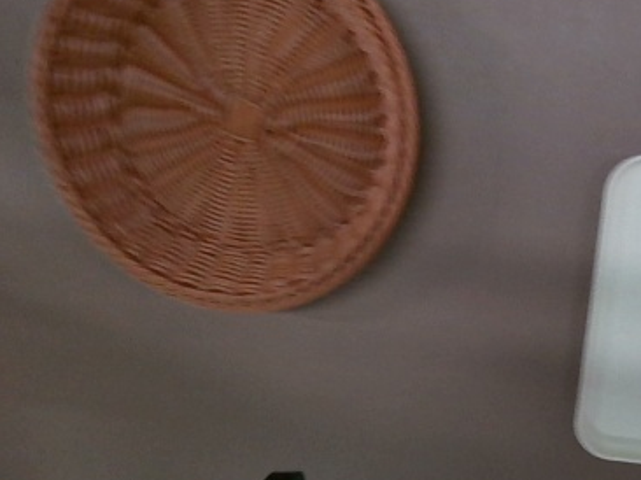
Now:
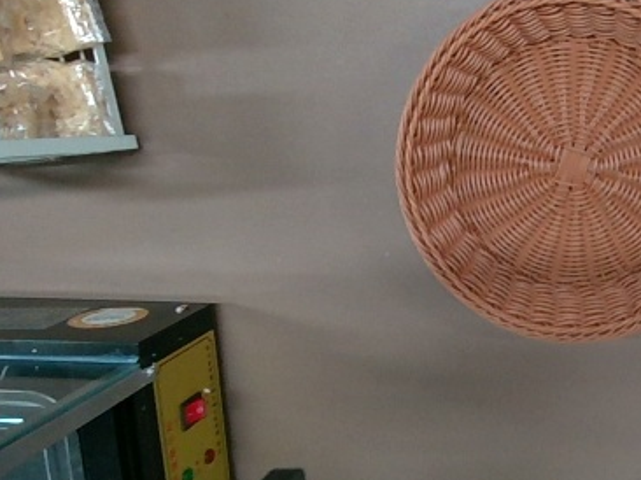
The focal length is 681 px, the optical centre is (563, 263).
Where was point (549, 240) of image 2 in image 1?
[218, 197]
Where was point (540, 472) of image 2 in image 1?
[204, 449]
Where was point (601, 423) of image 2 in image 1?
[271, 406]
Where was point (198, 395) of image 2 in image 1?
out of view
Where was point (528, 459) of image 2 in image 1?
[191, 434]
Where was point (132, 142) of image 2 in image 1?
out of view
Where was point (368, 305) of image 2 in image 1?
[26, 240]
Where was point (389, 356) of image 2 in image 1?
[47, 299]
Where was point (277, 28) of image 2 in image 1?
out of view
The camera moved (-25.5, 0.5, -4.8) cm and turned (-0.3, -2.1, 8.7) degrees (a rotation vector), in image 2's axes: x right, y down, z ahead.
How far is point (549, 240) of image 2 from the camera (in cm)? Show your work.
Match in image 1: (218, 197)
Lens distortion: small
Corrected for the turn = (218, 197) rotated by (0.3, 2.1, -8.7) degrees = (242, 245)
Shift in x = 242 − 549 = -307 px
Pixels from centre = 242 − 563 = -321 px
Depth = (focal length × move right − pixels from centre × move ahead) / shift = (681 × (-25.5) − (-321) × (-4.8)) / (-307) = (-17365.5 − 1540.8) / (-307) = -18906.3 / (-307) = 61.6 cm
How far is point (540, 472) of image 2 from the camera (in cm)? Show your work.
Match in image 1: (204, 449)
Lens distortion: small
Corrected for the turn = (204, 449) rotated by (0.3, 2.1, -8.7) degrees = (267, 491)
Shift in x = 267 − 540 = -273 px
Pixels from centre = 267 − 563 = -296 px
Depth = (focal length × move right − pixels from centre × move ahead) / shift = (681 × (-25.5) − (-296) × (-4.8)) / (-273) = (-17365.5 − 1420.8) / (-273) = -18786.3 / (-273) = 68.8 cm
